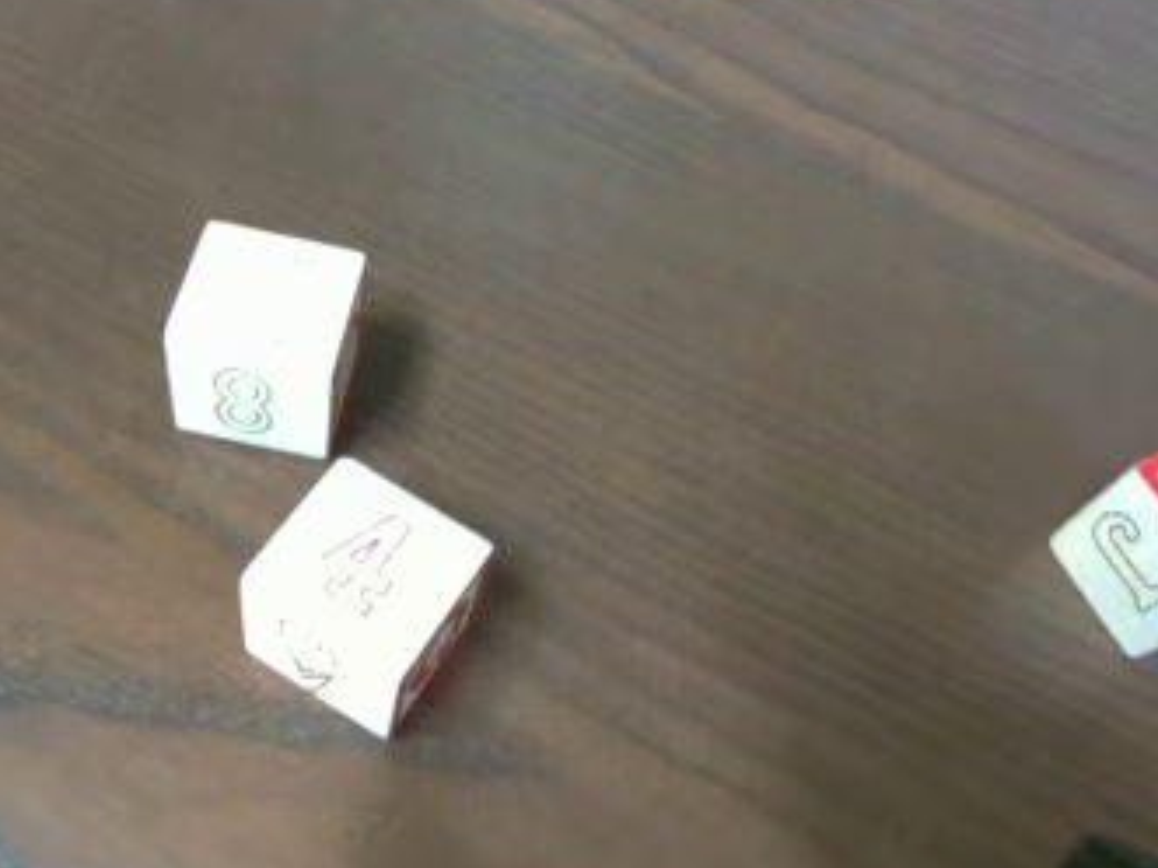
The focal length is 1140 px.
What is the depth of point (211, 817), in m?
0.18
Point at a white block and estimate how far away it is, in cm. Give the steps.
Position in the image: (260, 334)
Opposite edges: (238, 438), (283, 236)
Apparent size = sqrt((283 - 238)^2 + (438 - 236)^2) = 207 px
Actual size ≈ 3.8 cm
Distance from the camera = focal length * actual size / apparent size = 1140 * 3.8 / 207 = 20.9 cm
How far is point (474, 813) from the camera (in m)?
0.19
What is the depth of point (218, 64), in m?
0.27
